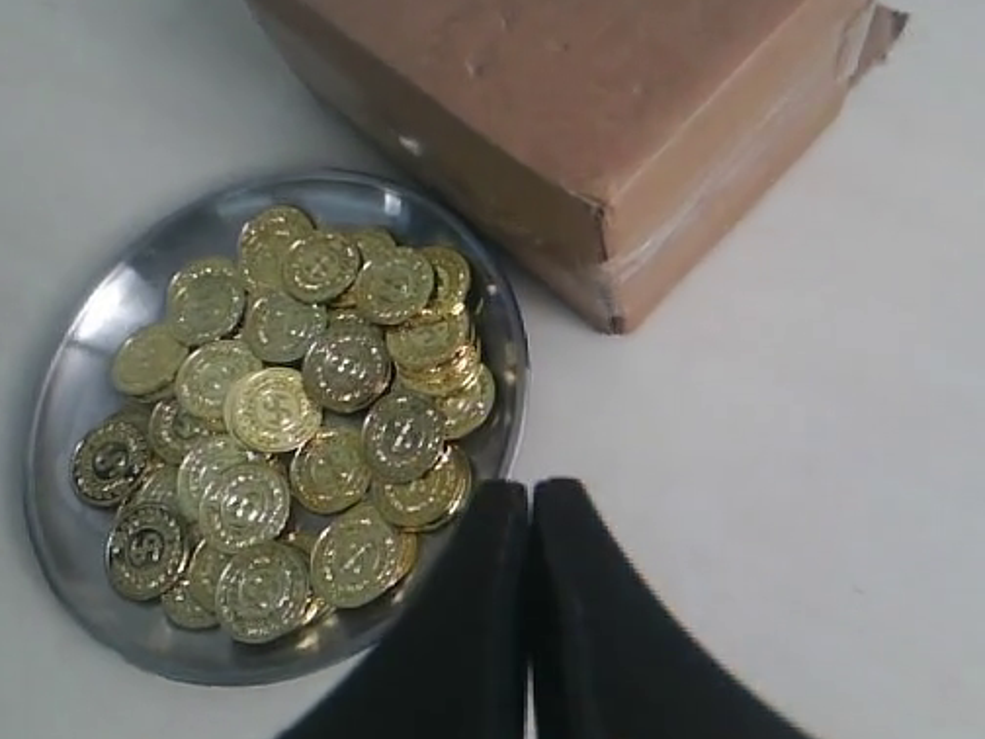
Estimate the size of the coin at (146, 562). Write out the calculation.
Physical size: about 3.4 cm
Edges: (146, 505), (146, 599)
Apparent size = 599 - 505 = 94 px
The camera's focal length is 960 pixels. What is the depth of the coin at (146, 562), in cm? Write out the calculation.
Distance = focal length * physical size / apparent size = 960 * 3.4 / 94 = 34.7 cm
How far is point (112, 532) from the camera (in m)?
0.365
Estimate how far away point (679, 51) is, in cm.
28.8
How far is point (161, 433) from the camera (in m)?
0.379
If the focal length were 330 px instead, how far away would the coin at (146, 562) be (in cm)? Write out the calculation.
Distance = focal length * physical size / apparent size = 330 * 3.4 / 94 = 11.9 cm
